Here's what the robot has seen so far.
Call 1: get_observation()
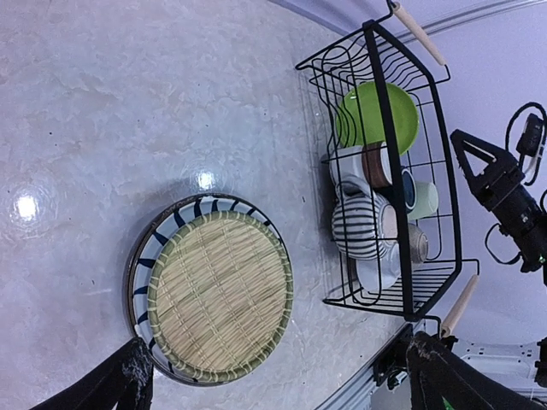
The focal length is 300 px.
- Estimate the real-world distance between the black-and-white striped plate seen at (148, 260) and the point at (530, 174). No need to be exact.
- 43 cm
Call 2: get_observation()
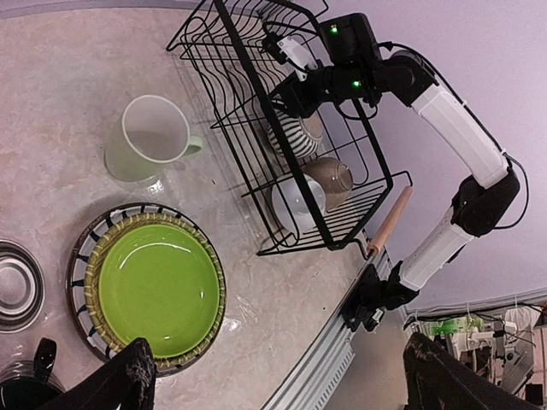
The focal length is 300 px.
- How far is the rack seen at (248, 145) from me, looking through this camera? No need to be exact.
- 54 cm
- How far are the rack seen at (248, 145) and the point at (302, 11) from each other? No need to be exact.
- 34 cm
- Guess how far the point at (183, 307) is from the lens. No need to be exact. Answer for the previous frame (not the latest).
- 26 cm
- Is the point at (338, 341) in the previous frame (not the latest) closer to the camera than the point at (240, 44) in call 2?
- no
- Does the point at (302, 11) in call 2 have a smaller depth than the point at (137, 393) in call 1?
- no
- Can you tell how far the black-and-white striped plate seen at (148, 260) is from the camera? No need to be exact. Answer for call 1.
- 25 cm
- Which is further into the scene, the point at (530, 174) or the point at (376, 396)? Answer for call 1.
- the point at (376, 396)
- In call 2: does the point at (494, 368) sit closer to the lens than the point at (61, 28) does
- no
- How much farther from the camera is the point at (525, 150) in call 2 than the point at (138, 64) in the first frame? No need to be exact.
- 23 cm
